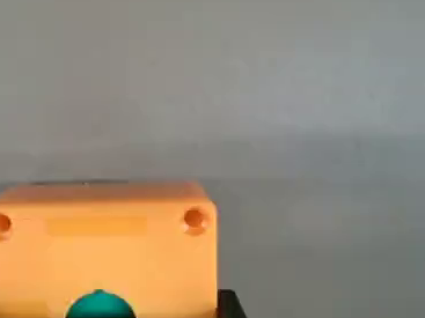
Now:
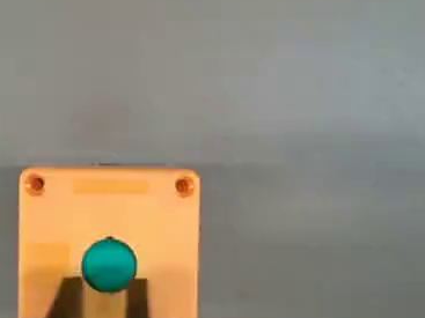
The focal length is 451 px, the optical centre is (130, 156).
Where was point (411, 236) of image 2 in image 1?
out of view
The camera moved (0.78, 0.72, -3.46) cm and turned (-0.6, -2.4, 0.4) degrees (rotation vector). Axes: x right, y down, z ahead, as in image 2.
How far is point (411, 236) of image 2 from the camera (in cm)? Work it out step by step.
Match in image 1: out of view, so can't triangulate
Estimated depth ≈ 25.8 cm
